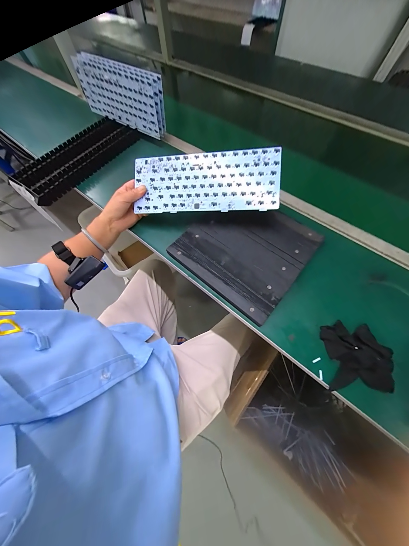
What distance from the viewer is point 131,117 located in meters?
0.555

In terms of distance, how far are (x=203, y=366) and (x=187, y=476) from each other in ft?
1.901

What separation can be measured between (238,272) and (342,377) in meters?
0.246

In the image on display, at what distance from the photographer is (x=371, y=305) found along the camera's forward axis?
1.166 feet

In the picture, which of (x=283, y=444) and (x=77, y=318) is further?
(x=283, y=444)

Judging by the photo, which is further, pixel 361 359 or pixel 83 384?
pixel 361 359

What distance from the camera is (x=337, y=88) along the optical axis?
35.36 inches

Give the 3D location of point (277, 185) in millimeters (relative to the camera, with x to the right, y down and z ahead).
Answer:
(144, -172, 365)

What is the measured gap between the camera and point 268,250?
396 mm

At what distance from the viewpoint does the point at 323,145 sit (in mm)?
995

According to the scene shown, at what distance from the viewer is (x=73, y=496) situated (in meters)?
0.136

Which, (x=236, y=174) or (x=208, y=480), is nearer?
(x=236, y=174)

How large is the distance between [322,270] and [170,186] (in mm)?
367

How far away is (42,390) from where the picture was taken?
163 millimetres

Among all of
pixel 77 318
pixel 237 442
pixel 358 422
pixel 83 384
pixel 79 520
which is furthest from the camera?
pixel 237 442

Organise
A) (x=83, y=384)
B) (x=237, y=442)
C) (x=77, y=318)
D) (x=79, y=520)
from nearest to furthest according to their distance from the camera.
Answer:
(x=79, y=520)
(x=83, y=384)
(x=77, y=318)
(x=237, y=442)

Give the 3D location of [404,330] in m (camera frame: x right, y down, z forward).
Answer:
(0.361, 0.104, 0.333)

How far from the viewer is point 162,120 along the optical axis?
521 mm

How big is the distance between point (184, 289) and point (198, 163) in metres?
0.815

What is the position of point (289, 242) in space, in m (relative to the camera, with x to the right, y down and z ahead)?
(0.187, -0.066, 0.403)

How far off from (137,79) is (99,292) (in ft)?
2.640

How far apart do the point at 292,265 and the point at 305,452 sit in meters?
0.743

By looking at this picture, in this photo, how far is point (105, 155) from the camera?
1.762 ft
